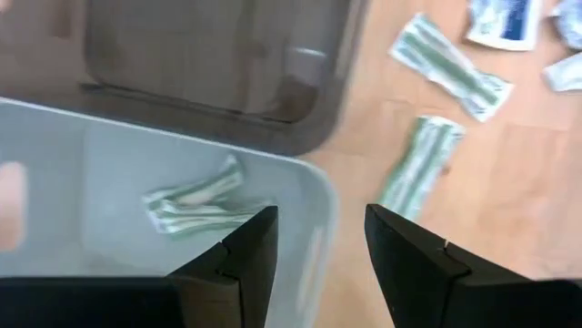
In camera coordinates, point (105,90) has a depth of 0.217 m.
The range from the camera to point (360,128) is 0.219 m.
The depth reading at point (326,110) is 0.217 m.
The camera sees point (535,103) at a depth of 0.212 m.
